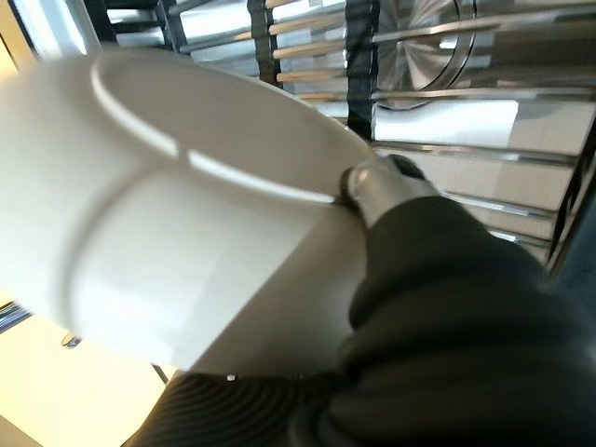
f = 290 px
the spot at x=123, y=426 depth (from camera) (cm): 54.6
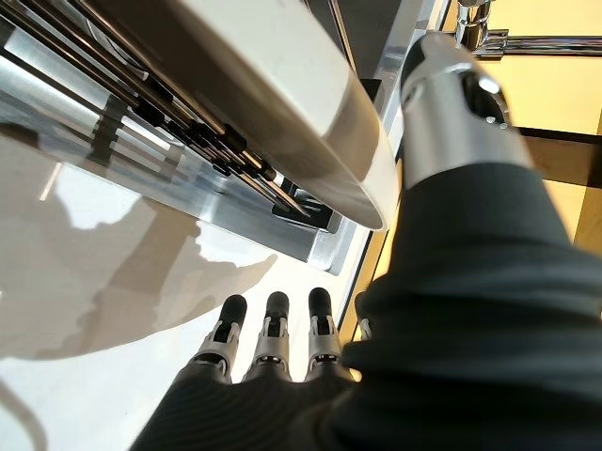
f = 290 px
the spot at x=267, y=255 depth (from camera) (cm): 24.2
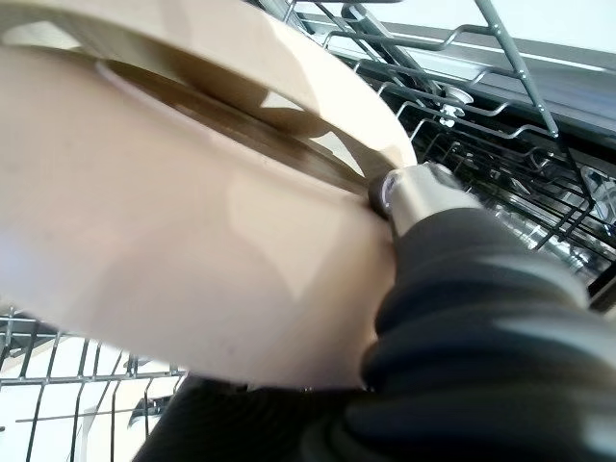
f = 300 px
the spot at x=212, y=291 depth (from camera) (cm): 6.8
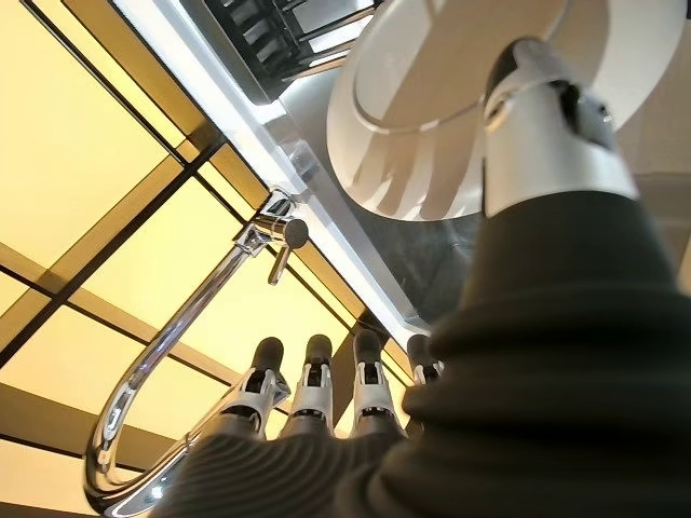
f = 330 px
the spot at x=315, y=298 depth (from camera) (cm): 66.9
